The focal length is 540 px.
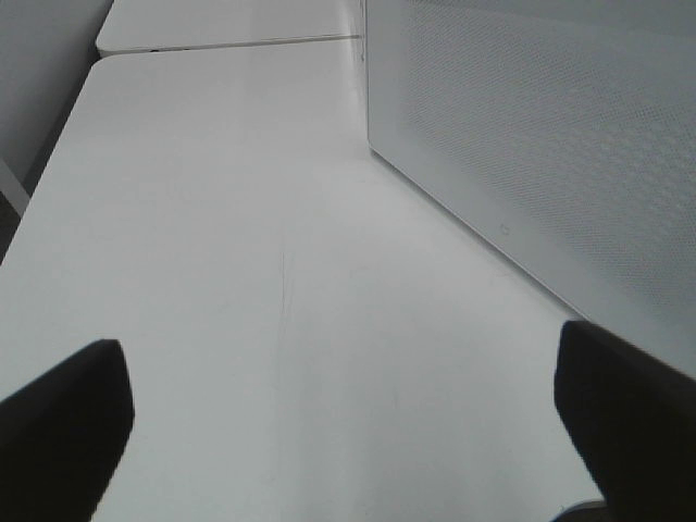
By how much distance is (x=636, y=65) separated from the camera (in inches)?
10.99

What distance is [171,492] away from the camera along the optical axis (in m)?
0.354

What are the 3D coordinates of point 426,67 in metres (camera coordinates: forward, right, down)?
(0.420, 0.063, -0.132)

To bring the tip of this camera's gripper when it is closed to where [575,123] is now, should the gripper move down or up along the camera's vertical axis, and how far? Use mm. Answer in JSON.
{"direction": "up", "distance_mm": 101}

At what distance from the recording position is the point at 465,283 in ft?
1.471

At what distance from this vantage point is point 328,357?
411mm

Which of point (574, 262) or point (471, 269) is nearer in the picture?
point (574, 262)

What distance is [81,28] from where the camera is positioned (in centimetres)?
73.6

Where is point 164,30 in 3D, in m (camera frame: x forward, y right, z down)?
(0.748, -0.250, -0.285)

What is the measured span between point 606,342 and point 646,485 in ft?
0.085

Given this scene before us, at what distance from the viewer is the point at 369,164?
0.550m

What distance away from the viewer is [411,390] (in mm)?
390

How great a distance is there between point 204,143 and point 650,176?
0.438m

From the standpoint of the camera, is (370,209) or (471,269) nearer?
(471,269)

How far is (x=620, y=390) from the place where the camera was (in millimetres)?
98

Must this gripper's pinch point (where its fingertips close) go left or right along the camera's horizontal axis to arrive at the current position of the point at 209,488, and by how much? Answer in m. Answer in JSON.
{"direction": "left", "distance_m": 0.089}

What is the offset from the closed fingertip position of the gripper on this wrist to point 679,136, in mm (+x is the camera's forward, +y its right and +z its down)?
(157, 171, -83)

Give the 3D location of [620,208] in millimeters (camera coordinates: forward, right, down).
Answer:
(330, 167, -18)

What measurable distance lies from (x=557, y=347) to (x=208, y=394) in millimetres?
263

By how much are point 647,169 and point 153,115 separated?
1.696 ft

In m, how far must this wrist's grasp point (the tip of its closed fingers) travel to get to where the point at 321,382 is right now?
0.288

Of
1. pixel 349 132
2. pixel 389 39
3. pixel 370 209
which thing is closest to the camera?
pixel 389 39

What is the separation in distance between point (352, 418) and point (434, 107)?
248 millimetres

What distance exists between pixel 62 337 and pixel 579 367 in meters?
0.431

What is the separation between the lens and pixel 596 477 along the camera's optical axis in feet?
0.354

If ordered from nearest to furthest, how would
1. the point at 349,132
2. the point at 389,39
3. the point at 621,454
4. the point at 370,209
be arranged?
the point at 621,454 < the point at 389,39 < the point at 370,209 < the point at 349,132
